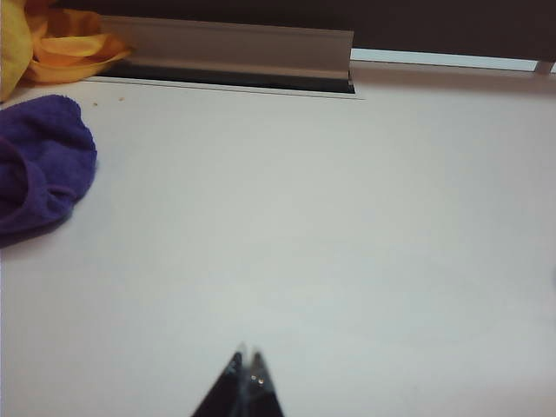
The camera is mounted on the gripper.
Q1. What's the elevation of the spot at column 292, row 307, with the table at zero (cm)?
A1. Roughly 0.0 centimeters.

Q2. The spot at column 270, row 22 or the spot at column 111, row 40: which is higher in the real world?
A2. The spot at column 270, row 22.

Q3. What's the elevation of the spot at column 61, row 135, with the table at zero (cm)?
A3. Roughly 3.4 centimeters.

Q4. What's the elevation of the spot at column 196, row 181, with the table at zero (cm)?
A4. Roughly 0.0 centimeters.

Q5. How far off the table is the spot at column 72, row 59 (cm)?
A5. Roughly 2.2 centimeters.

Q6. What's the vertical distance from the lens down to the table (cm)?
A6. Roughly 20.2 centimeters.

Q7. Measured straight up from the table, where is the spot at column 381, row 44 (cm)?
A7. Roughly 3.4 centimeters.

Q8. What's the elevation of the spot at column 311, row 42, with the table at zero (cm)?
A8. Roughly 3.8 centimeters.

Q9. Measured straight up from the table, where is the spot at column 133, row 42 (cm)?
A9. Roughly 2.2 centimeters.

